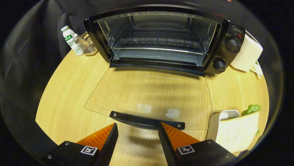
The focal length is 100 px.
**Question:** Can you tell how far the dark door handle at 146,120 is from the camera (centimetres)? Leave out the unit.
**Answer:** 16.4

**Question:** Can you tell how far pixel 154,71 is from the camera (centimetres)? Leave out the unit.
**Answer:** 27.8

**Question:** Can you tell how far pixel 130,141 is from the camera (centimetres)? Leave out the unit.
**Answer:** 19.3

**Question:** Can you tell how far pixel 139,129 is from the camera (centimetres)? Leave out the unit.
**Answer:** 20.8

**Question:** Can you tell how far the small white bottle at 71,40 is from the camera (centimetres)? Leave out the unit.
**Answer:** 27.8

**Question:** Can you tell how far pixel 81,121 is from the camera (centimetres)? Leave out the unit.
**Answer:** 22.6

